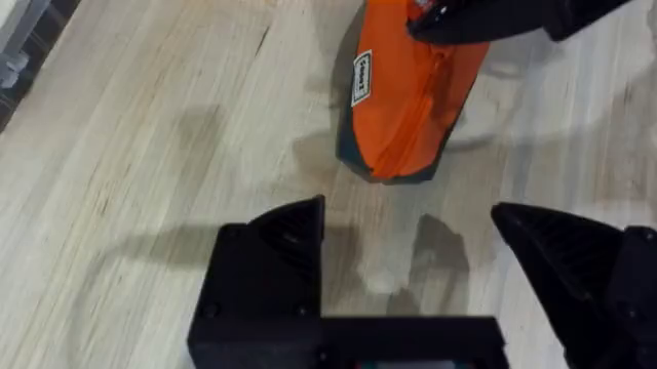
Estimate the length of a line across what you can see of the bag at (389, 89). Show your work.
Actual size ≈ 8.0 cm
Endpoints: (353, 75), (457, 116)
Size in the image = sqrt((457 - 353)^2 + (116 - 75)^2) = 112 px
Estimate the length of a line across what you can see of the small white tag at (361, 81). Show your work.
Actual size ≈ 3.6 cm
Endpoints: (360, 100), (364, 52)
Size in the image = sqrt((364 - 360)^2 + (100 - 52)^2) = 48 px
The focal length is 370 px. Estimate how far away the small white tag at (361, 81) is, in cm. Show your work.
Distance from the camera = focal length * actual size / size in the image = 370 * 3.6 / 48 = 27.8 cm
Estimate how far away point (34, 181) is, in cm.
25.4
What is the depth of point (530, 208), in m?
0.19
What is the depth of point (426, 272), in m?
0.29
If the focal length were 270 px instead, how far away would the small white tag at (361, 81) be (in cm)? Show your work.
Distance from the camera = focal length * actual size / size in the image = 270 * 3.6 / 48 = 20.2 cm
